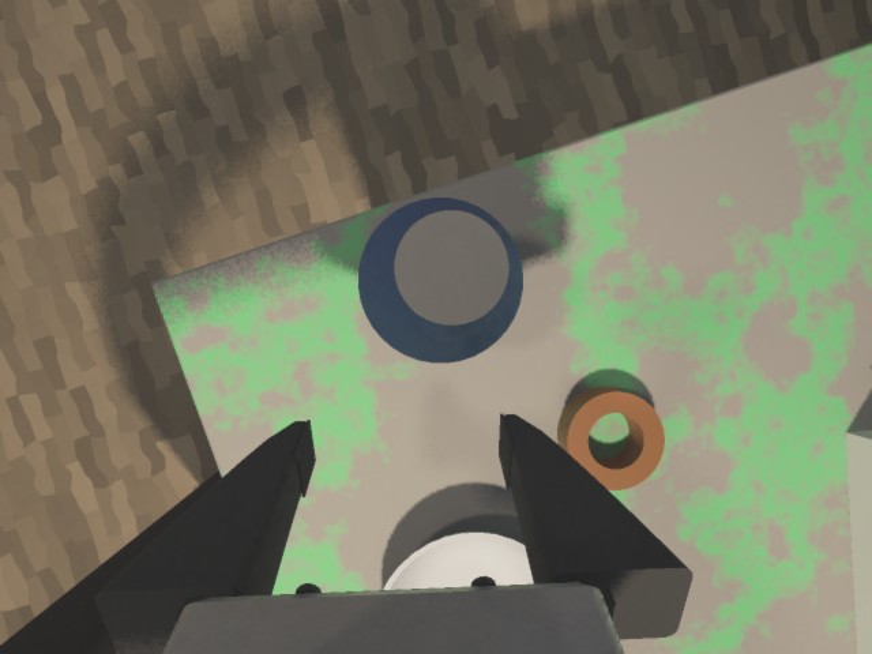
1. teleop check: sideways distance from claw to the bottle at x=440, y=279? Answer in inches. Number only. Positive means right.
0.4
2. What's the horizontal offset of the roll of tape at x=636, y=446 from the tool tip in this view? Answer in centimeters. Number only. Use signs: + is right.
12.9
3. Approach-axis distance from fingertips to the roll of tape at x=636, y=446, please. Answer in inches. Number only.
3.5
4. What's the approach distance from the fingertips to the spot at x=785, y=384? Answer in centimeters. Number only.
11.3
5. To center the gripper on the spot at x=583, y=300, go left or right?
right
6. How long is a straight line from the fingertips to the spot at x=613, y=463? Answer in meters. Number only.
0.168
